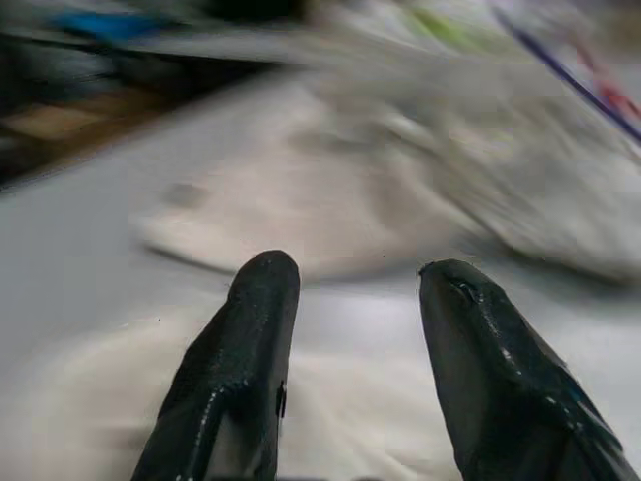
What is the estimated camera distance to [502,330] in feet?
0.216

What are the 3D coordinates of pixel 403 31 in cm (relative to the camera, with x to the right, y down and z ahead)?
(6.9, -18.3, 35.0)

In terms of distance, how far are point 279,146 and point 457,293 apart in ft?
1.229

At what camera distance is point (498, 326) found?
0.067 m

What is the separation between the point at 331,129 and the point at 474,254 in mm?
189

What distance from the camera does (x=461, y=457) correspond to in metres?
0.074

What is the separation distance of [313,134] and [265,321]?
376mm

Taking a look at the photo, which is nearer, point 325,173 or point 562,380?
point 562,380

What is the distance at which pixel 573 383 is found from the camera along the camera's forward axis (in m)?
0.060

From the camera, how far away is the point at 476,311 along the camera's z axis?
0.071 metres

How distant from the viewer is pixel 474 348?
6.7 cm

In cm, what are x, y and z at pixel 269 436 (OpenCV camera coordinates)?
(-0.9, 3.3, 6.8)

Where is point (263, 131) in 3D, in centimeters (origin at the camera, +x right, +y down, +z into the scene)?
(-6.5, -12.0, 44.2)

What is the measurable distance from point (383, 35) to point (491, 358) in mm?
351

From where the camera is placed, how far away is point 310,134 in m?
0.424

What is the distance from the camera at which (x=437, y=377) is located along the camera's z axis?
0.089 metres

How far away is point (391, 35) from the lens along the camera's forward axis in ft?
1.147

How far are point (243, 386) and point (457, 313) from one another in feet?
0.133
